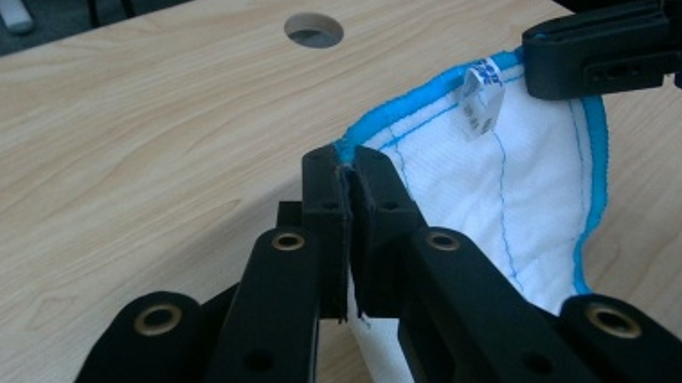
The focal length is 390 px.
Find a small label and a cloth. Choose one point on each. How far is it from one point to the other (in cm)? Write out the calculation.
Small label: pixel (479, 96), depth ≈ 11.2 cm
Cloth: pixel (508, 184), depth ≈ 14.4 cm
Gap across the image ≈ 3.6 cm
Depth gap = 14.4 − 11.2 = 3.2 cm
Distance = √(gap across the image² + depth gap²) = √(3.6² + 3.2²) = 4.8 cm
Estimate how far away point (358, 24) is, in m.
0.34
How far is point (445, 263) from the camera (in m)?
0.07
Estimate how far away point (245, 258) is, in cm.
20.2
